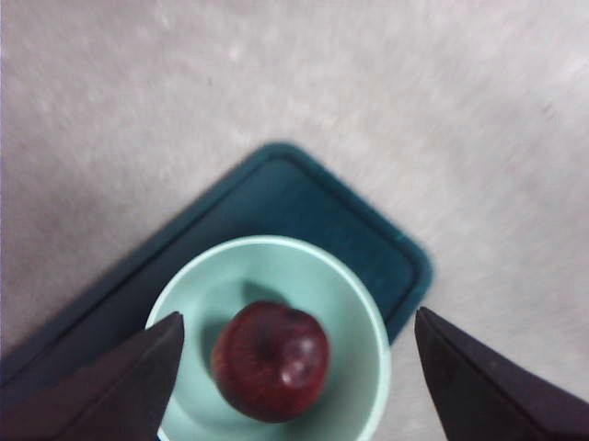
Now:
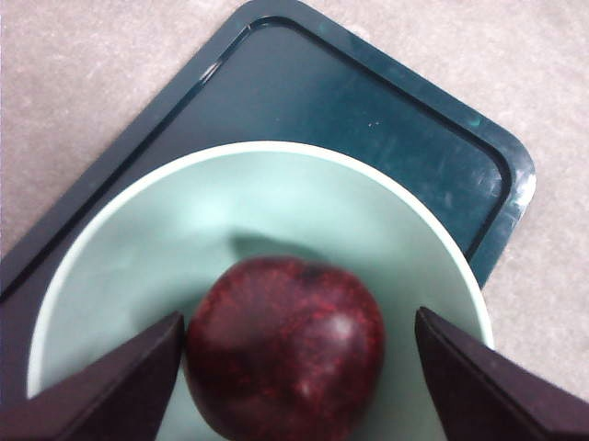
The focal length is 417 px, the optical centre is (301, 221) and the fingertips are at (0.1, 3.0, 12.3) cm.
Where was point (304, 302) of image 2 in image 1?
[288, 328]
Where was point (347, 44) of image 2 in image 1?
[326, 177]
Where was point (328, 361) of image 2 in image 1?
[299, 359]
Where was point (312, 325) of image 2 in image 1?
[291, 340]
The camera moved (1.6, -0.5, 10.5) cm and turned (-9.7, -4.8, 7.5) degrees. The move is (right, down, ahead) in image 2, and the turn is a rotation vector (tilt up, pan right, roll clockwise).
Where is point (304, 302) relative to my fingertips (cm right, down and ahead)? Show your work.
Same point in image 1: (288, 328)
Lens distortion: small
Corrected for the turn = (288, 328) rotated by (9.7, 4.8, -7.5) degrees = (332, 254)
Shift in y = 254 - 302 = -48 px
Pixels from centre = 254 - 221 = 33 px
Depth = (focal length * move down - pixels from centre * move ahead) / shift = (417 * (-0.5) - 33 * 10.5) / (-48) = (-208.5 - 346.5) / (-48) = -555 / (-48) = 11.6 cm
Right of the camera = (x - centre x) * depth / focal length = (304 - 301) * 11.6 / 417 = 0.1 cm
Down from the camera = (y - centre y) * depth / focal length = (302 - 221) * 11.6 / 417 = 2.3 cm
From the fingertips = (right, down, depth) - fingertips = (0.1, 2.3, 11.6) - (0.1, 3.0, 12.3) = (0.0, -0.7, -0.7) cm
Would closing now pinch that exact spot? yes
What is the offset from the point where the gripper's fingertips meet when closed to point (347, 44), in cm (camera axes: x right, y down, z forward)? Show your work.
Same point in image 1: (326, 177)
Lens distortion: small
Corrected for the turn = (326, 177) rotated by (9.7, 4.8, -7.5) degrees = (352, 98)
Shift in y = 98 - 44 = 54 px
Pixels from centre = 98 - 221 = -123 px
Depth = (focal length * move down - pixels from centre * move ahead) / shift = (417 * (-0.5) - (-123) * 10.5) / 54 = (-208.5 - (-1291.5)) / 54 = 1083 / 54 = 20.1 cm
Right of the camera = (x - centre x) * depth / focal length = (347 - 301) * 20.1 / 417 = 2.2 cm
Down from the camera = (y - centre y) * depth / focal length = (44 - 221) * 20.1 / 417 = -8.5 cm
From the fingertips = (right, down, depth) - fingertips = (2.2, -8.5, 20.1) - (0.1, 3.0, 12.3) = (2.1, -11.5, 7.8) cm
Would closing now pinch that exact spot? no
